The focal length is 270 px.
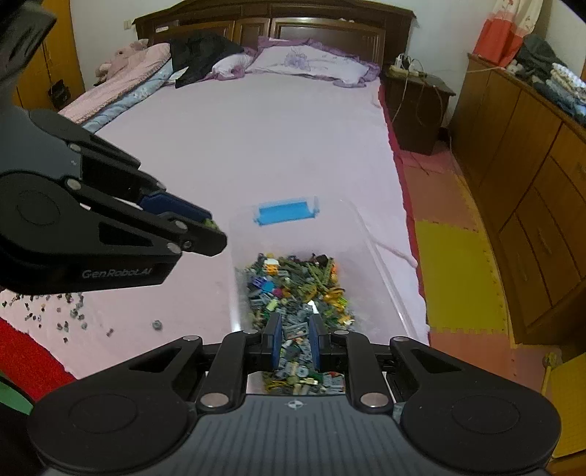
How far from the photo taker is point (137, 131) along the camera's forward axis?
87.8 cm

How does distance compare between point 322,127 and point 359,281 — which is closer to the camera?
point 359,281

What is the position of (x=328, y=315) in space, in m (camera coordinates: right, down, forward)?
(0.049, 0.088, 0.400)

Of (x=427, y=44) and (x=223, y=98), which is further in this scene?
(x=427, y=44)

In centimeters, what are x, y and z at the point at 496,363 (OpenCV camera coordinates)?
(80.0, 42.7, 81.1)

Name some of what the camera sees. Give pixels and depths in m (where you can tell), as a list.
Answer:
- blue latch (286,212): 0.424 m
- clear plastic bin (370,238)
- nightstand (414,107): 1.384 m
- pink bed sheet (256,146): 0.762 m

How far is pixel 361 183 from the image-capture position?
664 mm

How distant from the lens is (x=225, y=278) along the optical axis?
467 millimetres

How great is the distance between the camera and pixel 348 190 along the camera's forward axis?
64.1 cm

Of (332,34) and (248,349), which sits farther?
(332,34)

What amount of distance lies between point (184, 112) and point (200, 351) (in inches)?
45.77

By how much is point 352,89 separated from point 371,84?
21.6 centimetres

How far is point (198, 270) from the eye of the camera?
0.47 meters

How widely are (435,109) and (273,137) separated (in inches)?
47.97

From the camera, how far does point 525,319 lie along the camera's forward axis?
2.636ft

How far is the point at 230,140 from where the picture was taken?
2.584ft

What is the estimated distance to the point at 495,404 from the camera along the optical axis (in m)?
0.04

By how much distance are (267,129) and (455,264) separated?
98.4cm
